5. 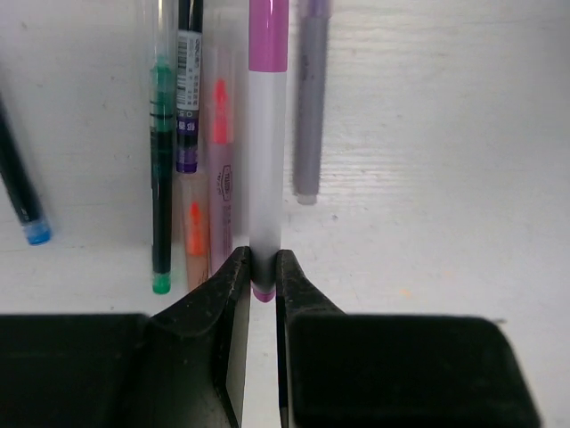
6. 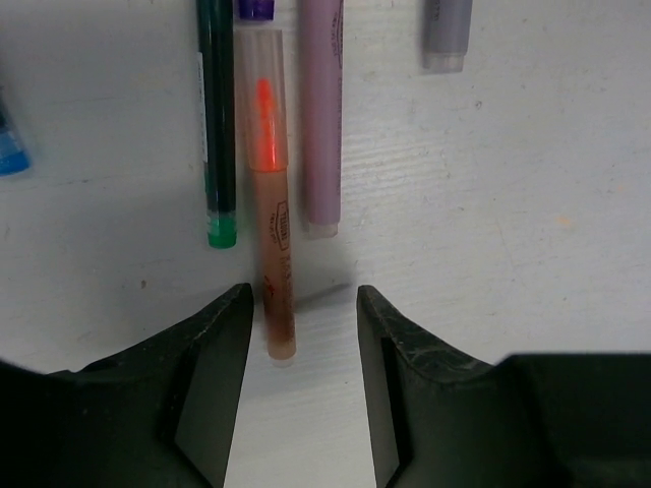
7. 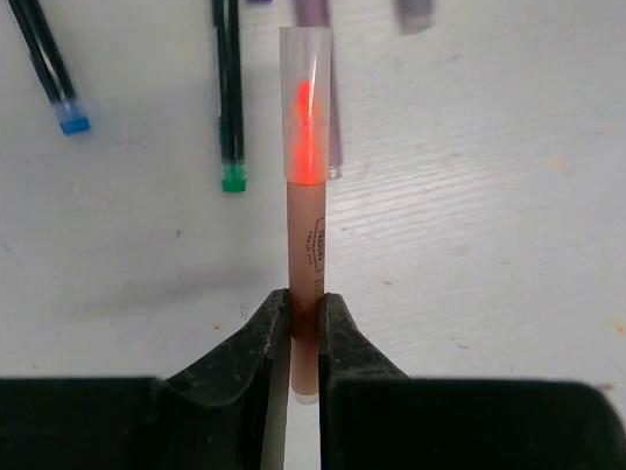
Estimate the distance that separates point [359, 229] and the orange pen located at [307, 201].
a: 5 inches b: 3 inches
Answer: b: 3 inches
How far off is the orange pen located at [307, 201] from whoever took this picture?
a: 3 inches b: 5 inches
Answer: b: 5 inches
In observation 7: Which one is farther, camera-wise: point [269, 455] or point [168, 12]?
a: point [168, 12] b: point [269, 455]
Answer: a: point [168, 12]
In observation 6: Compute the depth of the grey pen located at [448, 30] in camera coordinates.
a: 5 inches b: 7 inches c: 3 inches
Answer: a: 5 inches
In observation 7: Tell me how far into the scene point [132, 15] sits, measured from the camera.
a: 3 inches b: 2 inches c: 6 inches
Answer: c: 6 inches
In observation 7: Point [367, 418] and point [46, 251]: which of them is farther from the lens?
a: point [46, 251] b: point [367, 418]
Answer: a: point [46, 251]
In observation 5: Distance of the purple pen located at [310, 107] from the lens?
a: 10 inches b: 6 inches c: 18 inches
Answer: b: 6 inches
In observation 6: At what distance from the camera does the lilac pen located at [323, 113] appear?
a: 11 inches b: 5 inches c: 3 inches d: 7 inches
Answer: b: 5 inches
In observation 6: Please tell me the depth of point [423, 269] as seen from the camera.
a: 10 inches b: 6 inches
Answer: b: 6 inches
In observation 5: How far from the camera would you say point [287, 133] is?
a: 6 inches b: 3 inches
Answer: a: 6 inches
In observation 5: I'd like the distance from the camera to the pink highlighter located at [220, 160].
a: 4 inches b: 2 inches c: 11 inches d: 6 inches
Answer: d: 6 inches
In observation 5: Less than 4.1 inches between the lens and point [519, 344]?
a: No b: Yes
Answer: a: No
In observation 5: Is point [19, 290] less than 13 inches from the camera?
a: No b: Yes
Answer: b: Yes
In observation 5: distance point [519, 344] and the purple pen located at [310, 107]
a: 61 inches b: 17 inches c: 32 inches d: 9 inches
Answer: d: 9 inches
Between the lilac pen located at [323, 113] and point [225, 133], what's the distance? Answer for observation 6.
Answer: 1 inch
